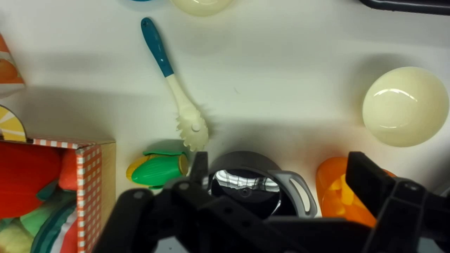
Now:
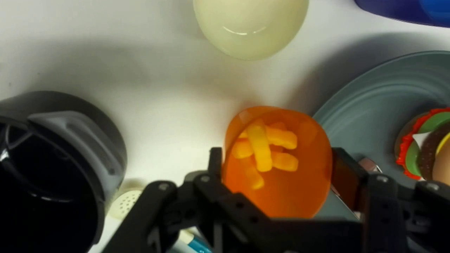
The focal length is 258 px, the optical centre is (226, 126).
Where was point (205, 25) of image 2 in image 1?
[368, 121]
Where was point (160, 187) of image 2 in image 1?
on the gripper
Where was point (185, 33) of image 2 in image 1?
[342, 121]
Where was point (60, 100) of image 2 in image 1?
[261, 159]
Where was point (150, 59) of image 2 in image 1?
[314, 136]
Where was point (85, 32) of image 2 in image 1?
[276, 116]
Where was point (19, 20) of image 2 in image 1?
[240, 107]
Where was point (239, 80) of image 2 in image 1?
[378, 157]
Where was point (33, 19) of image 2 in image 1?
[248, 107]
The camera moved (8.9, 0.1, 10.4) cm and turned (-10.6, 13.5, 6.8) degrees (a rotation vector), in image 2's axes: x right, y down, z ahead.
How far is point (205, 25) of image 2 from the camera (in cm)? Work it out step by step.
Match in image 1: (368, 121)
Lens distortion: small
Without the rotation = (368, 121) rotated by (10.6, -13.5, -6.8) degrees = (295, 63)
Shift in x = 295 - 205 = 90 px
Pixels from centre = 295 - 226 = 69 px
Depth = (focal length * move right - pixels from centre * move ahead) / shift = (258 * 8.9 - 69 * 10.4) / 90 = (2296.2 - 717.6) / 90 = 1578.6 / 90 = 17.5 cm
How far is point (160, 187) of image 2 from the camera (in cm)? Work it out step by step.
Match in image 1: it moves with the camera, so can't triangulate
Depth: about 11.2 cm
